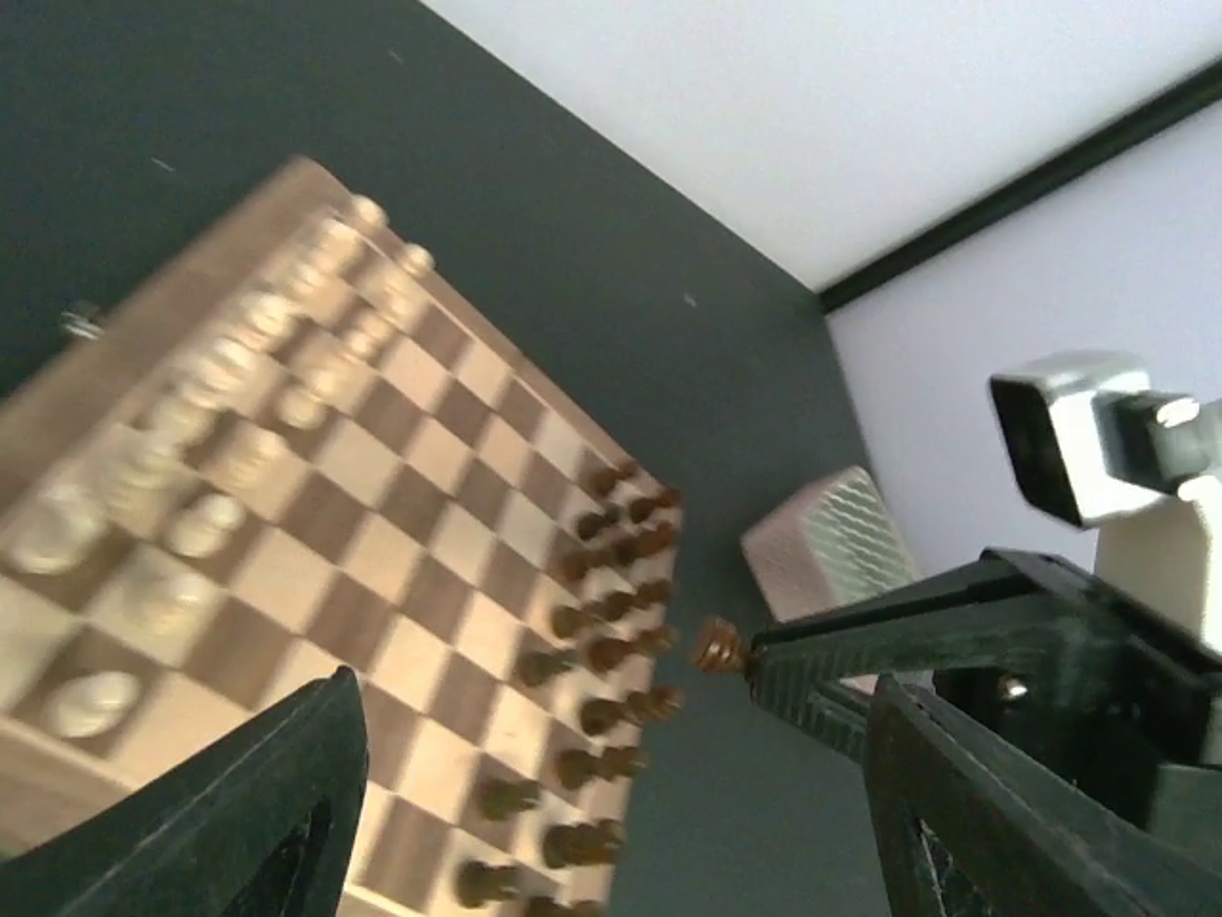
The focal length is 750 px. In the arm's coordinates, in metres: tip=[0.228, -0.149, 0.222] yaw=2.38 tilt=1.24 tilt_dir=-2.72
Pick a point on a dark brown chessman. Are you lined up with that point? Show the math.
Dark brown chessman: at (482, 883)
Spot straight below the gripper: (109, 855)
Offset right in the image ≈ 0.119 m
Offset up in the image ≈ 0.003 m
Image right, in the arm's axes = (cos(yaw), sin(yaw)) = (cos(2.38), sin(2.38)) = (-0.724, 0.690)
Image up, in the arm's axes = (-sin(yaw), cos(yaw)) = (-0.690, -0.724)
Move = offset right × image right + offset up × image up = 0.119 × (-0.724, 0.690) + 0.003 × (-0.690, -0.724) = (-0.088, 0.080) m
New position = tip + move = (0.228, -0.149) + (-0.088, 0.080) = (0.140, -0.069) m
Distance to move = √((-0.088)² + 0.080²) = 0.119 m
Lined up (within 0.02 m)? 0.119 ≥ 0.02, so no
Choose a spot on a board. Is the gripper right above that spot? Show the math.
Board: at (396, 553)
Spot straight below the gripper: (109, 855)
Offset right in the image ≈ 0.064 m
Offset up in the image ≈ 0.119 m
Image right, in the arm's axes = (cos(yaw), sin(yaw)) = (cos(2.38), sin(2.38)) = (-0.724, 0.690)
Image up, in the arm's axes = (-sin(yaw), cos(yaw)) = (-0.690, -0.724)
Move = offset right × image right + offset up × image up = 0.064 × (-0.724, 0.690) + 0.119 × (-0.690, -0.724) = (-0.128, -0.042) m
New position = tip + move = (0.228, -0.149) + (-0.128, -0.042) = (0.100, -0.191) m
Distance to move = √((-0.128)² + (-0.042)²) = 0.135 m
Lined up (within 0.02 m)? 0.135 ≥ 0.02, so no
